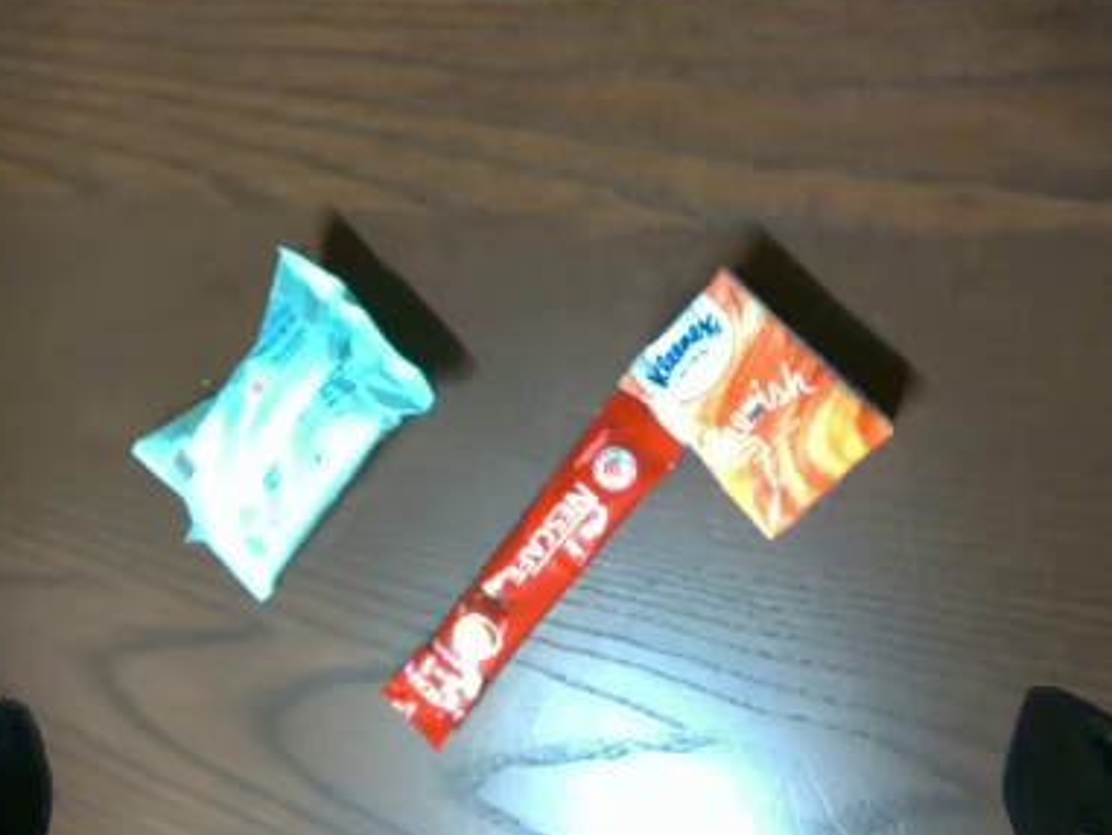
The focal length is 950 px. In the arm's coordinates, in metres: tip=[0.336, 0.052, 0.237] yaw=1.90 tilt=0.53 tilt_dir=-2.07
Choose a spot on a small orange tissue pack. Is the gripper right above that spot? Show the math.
Small orange tissue pack: pixel (742, 392)
Where the gripper would land: (768, 517)
Offset right in the image ≈ -0.008 m
Offset up in the image ≈ 0.040 m
Image right, in the arm's axes = (cos(yaw), sin(yaw)) = (cos(1.90), sin(1.90)) = (-0.323, 0.946)
Image up, in the arm's axes = (-sin(yaw), cos(yaw)) = (-0.946, -0.323)
Move = offset right × image right + offset up × image up = -0.008 × (-0.323, 0.946) + 0.040 × (-0.946, -0.323) = (-0.035, -0.020) m
Target = tip + move = (0.336, 0.052) + (-0.035, -0.020) = (0.301, 0.032) m
Length of the move = √((-0.035)² + (-0.020)²) = 0.040 m
Lined up (within 0.02 m)? 0.040 ≥ 0.02, so no
